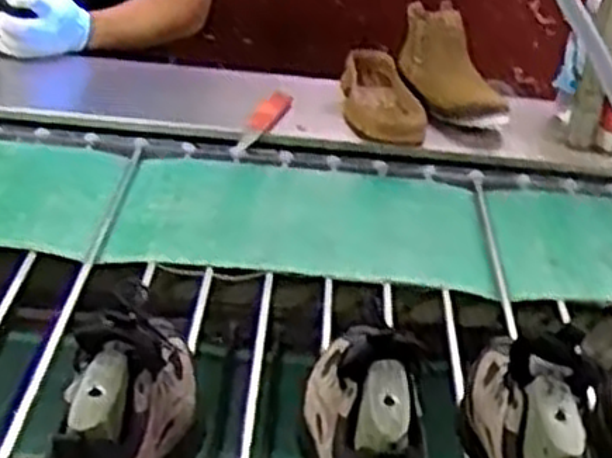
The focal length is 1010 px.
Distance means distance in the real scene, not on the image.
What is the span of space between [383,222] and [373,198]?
1.92 inches

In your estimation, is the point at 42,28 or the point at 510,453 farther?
the point at 42,28

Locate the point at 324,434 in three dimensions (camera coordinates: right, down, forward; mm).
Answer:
(16, 179, 873)

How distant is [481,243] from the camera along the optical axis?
4.942 feet

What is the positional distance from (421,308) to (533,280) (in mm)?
174

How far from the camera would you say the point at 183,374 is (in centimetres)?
93.7

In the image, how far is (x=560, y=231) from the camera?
4.808 ft

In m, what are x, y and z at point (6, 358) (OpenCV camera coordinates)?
(-0.451, 0.196, 1.535)

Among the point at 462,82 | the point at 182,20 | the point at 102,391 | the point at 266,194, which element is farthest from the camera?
the point at 182,20

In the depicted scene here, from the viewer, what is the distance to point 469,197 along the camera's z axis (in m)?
1.579

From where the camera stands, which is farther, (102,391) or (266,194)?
(266,194)

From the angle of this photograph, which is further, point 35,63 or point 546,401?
point 35,63

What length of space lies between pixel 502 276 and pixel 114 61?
1011mm

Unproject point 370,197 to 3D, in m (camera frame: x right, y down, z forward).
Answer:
(0.100, -0.049, 1.555)

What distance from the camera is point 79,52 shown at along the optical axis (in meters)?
1.914

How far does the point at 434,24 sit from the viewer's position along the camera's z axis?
178.8 centimetres

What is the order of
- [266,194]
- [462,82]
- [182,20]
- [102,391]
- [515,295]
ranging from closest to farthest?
[102,391] → [515,295] → [266,194] → [462,82] → [182,20]

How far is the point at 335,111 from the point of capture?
1760 millimetres

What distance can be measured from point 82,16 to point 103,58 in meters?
0.120

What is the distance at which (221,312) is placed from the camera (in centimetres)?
174.7

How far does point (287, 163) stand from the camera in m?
1.547

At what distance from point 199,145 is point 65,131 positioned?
20.0 centimetres

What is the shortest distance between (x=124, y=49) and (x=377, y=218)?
31.40 inches
